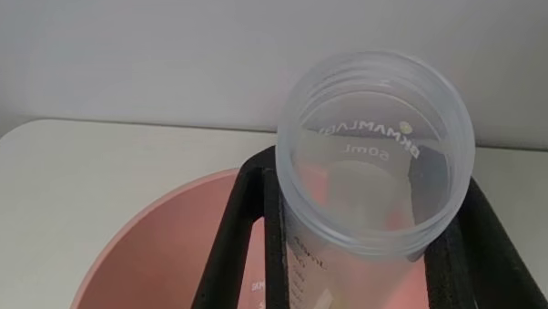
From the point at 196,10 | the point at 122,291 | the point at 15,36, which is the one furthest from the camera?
the point at 15,36

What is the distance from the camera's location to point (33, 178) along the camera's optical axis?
0.33 metres

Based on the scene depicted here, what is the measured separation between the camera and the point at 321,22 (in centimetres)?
26.2

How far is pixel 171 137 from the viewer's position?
341 mm

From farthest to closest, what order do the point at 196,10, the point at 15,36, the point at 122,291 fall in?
the point at 15,36 > the point at 196,10 > the point at 122,291

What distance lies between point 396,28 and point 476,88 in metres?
0.06

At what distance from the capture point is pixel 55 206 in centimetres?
32.2

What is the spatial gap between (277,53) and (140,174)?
0.11 m

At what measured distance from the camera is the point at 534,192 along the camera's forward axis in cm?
31.6

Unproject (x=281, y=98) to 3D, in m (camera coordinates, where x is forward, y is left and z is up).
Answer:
(0.312, -0.005, 0.029)

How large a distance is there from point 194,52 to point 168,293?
11.4 centimetres

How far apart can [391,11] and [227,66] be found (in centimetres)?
8.6

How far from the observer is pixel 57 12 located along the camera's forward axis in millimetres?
271

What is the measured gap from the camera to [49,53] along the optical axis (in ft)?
0.97

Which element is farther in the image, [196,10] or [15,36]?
[15,36]

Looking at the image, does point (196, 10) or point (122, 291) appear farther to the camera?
point (196, 10)

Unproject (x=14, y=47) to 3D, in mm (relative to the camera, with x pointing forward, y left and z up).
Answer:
(294, 126, 51)

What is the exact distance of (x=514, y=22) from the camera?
0.25m

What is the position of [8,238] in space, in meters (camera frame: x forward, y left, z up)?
(0.314, 0.140, -0.045)

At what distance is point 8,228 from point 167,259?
0.377ft

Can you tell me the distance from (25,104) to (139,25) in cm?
10.5

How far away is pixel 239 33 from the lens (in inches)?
10.73
